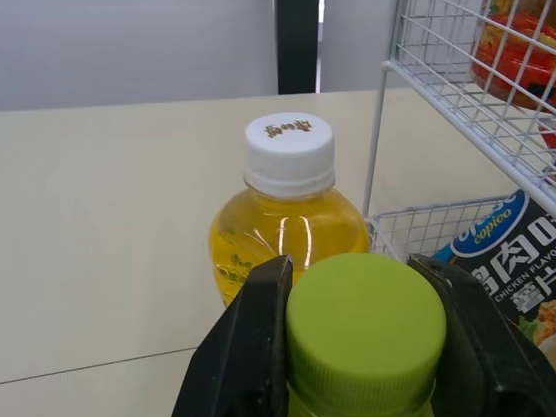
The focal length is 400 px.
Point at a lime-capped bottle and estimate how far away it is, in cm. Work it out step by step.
Location: (365, 325)
Endpoints: (289, 362), (438, 361)
Apparent size = sqrt((438 - 289)^2 + (362 - 361)^2) = 149 px
True size ≈ 2.6 cm
Distance from the camera = focal length * true size / apparent size = 400 * 2.6 / 149 = 7.0 cm
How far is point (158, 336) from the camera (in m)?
0.24
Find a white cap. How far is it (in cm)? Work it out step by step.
Location: (290, 158)
Endpoints: (247, 155), (333, 155)
Apparent size = 333 - 247 = 86 px
True size ≈ 2.7 cm
Distance from the camera = focal length * true size / apparent size = 400 * 2.7 / 86 = 12.6 cm
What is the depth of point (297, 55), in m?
0.65
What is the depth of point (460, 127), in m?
0.14
